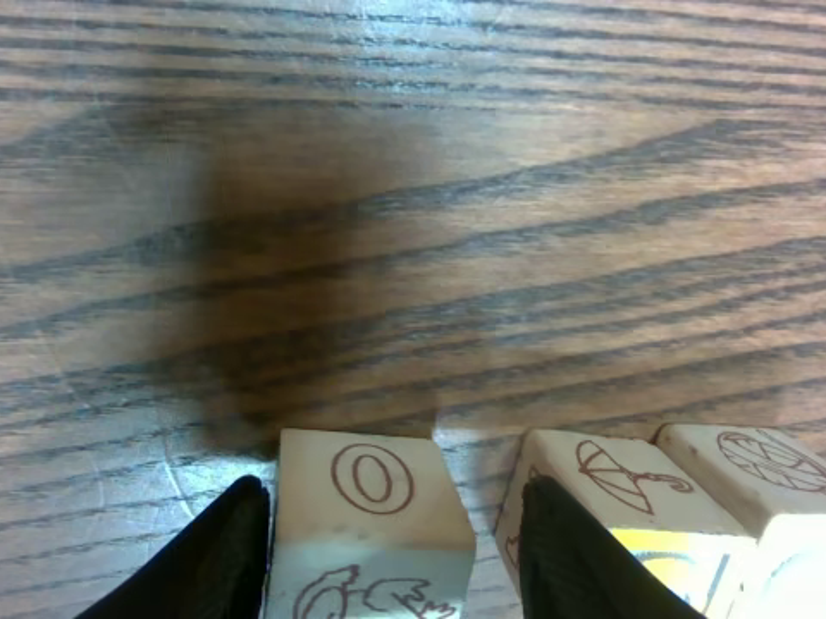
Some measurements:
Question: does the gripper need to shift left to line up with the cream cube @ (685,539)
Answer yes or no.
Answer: no

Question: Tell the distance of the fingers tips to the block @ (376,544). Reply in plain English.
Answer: The straight-line distance between the gripper tips and the block @ (376,544) is 1.6 centimetres.

